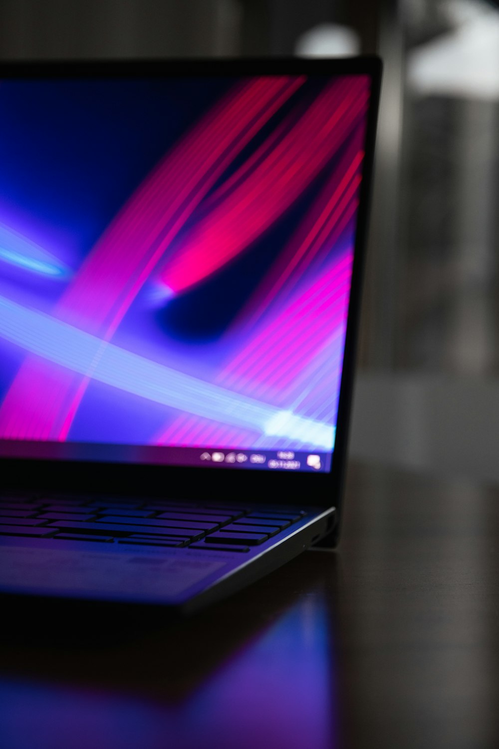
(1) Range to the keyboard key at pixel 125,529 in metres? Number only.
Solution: 0.348
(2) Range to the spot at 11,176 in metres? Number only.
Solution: 0.447
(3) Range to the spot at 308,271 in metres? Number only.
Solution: 0.412
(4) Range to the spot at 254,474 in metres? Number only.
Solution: 0.405
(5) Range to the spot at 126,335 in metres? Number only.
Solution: 0.427
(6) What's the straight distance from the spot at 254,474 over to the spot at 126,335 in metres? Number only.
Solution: 0.067
